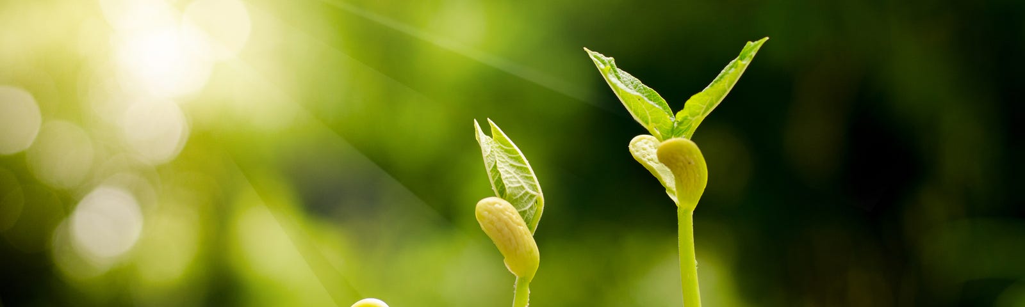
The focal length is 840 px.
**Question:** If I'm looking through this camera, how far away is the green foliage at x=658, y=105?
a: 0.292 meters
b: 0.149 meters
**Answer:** b

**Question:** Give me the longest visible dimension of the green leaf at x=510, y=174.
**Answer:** 0.022 meters

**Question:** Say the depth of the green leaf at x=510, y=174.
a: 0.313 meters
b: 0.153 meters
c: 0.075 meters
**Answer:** b

